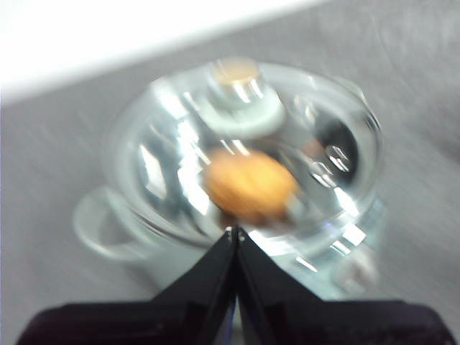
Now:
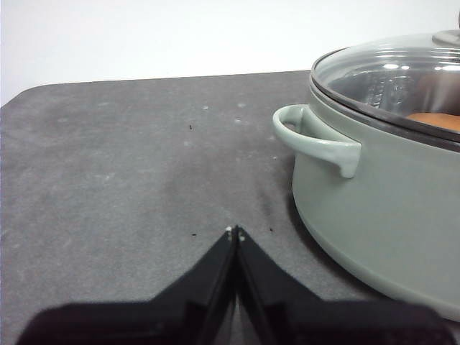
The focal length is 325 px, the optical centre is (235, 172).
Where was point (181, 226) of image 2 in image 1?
hidden
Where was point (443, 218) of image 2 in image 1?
hidden
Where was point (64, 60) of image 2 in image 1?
out of view
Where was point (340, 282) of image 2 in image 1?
hidden
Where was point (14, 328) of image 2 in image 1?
out of view
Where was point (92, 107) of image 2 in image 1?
out of view
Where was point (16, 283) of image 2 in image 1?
out of view
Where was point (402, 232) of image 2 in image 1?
hidden
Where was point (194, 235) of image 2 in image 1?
hidden
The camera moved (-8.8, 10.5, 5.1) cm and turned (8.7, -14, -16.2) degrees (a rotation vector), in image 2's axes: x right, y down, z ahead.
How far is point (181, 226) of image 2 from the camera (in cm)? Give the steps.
In image 1: hidden, so can't triangulate
Depth: about 31.7 cm
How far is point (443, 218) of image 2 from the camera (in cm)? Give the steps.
In image 1: hidden, so can't triangulate
Depth: about 17.8 cm
